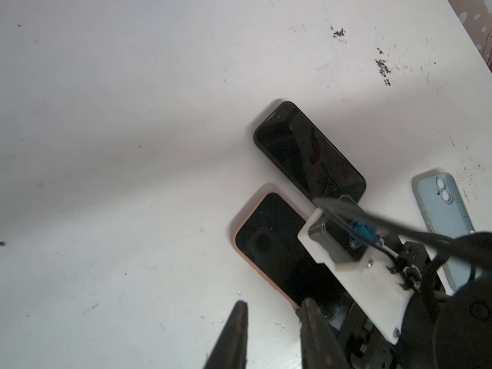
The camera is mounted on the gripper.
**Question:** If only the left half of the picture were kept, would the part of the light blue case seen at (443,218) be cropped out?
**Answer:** yes

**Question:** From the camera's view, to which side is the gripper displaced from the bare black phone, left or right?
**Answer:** left

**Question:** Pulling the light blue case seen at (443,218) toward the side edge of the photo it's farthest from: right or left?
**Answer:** left

